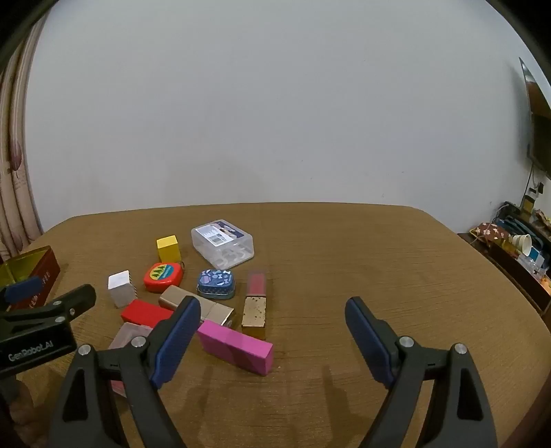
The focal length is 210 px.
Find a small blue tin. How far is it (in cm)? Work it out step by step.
Location: (213, 283)
Edges: (197, 283), (235, 285)
Apparent span = sqrt((235 - 197)^2 + (285 - 283)^2) = 38 px
Real span: about 4.2 cm
Distance from the camera = focal length * real span / apparent span = 210 * 4.2 / 38 = 23.2 cm
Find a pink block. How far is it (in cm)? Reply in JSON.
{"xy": [249, 353], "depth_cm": 13.5}
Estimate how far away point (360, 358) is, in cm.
15.4
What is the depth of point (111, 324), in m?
0.174
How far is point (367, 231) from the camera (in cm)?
38.1
